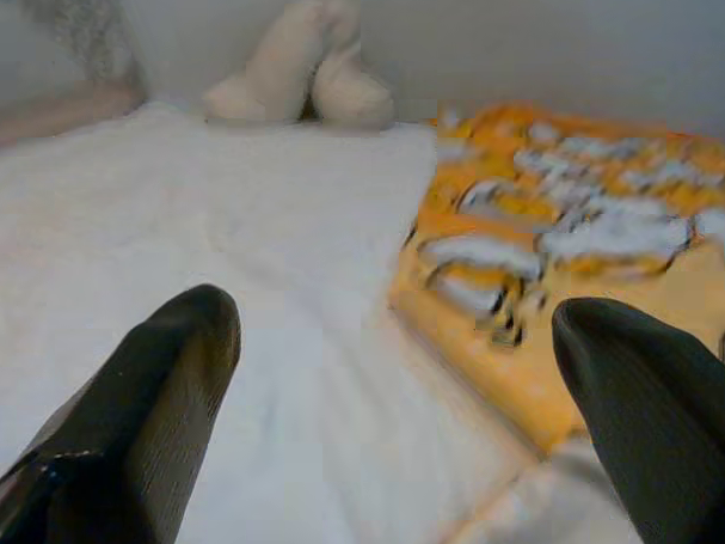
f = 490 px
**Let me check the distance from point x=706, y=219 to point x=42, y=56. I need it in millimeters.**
1279 mm

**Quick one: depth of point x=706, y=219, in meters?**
0.684 m

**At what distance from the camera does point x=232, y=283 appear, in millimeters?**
507 mm

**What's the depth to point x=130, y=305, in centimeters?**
46.6 cm

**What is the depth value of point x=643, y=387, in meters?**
0.073 m

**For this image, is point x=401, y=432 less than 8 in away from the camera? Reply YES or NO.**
NO

